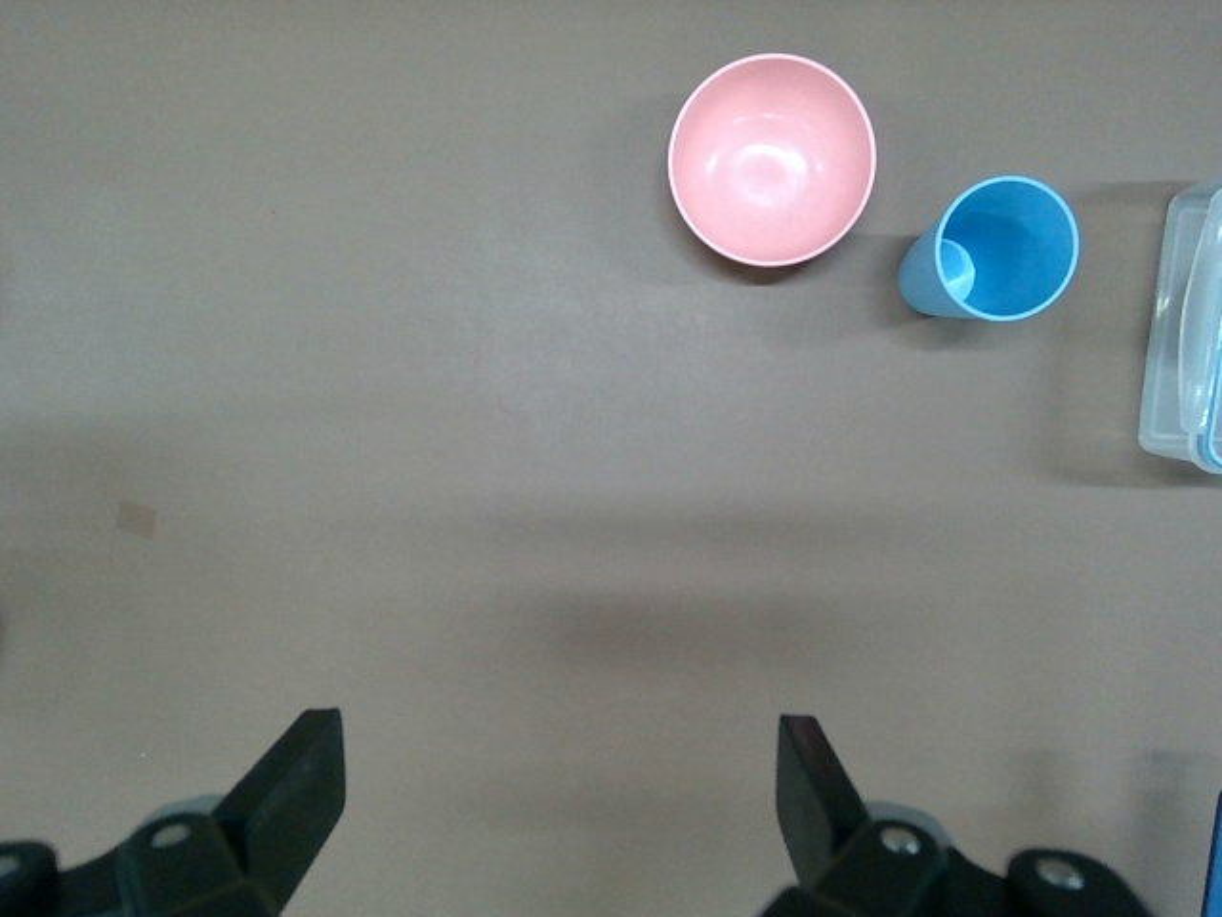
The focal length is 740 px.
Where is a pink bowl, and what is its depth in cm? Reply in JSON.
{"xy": [774, 134], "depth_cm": 52.1}
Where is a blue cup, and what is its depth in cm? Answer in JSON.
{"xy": [999, 256], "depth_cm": 50.5}
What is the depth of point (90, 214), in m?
0.558
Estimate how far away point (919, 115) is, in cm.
53.1
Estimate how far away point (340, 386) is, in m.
0.562
